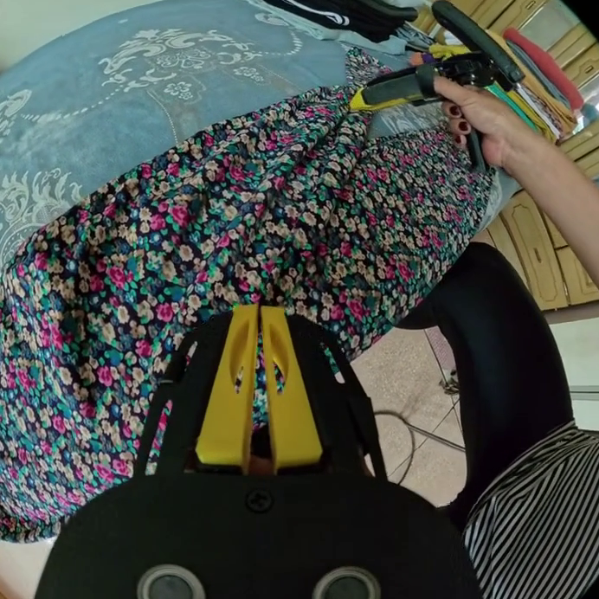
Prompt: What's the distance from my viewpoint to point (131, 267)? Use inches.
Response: 8 inches

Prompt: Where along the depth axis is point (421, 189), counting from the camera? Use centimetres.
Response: 38 centimetres

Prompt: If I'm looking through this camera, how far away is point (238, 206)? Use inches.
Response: 10 inches

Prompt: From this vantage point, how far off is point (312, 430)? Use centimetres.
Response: 7 centimetres

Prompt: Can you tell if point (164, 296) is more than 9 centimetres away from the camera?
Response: Yep

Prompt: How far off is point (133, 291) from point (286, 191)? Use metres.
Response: 0.20 metres

